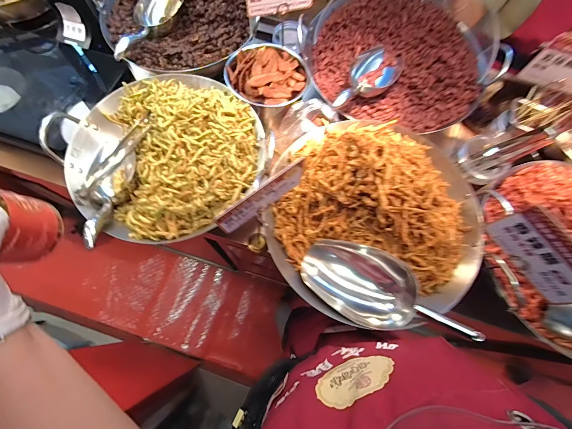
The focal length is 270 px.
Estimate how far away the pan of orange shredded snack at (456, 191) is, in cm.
50.1
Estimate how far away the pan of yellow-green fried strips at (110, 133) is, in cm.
57.2
